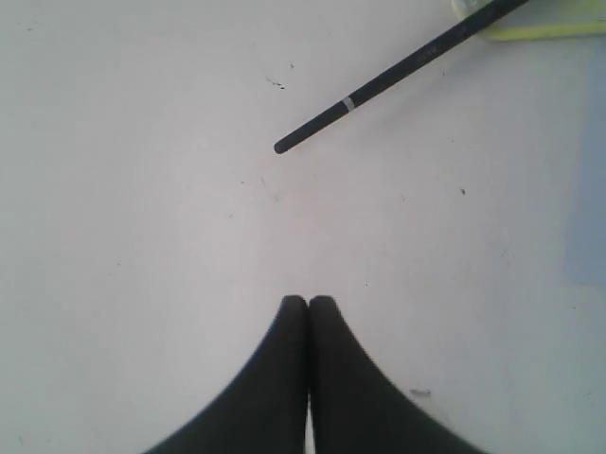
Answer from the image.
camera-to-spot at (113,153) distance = 34.8 cm
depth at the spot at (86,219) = 35.4 cm
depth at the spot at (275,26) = 32.7 cm
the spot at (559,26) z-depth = 30.3 cm
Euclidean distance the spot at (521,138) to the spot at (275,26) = 18.5 cm
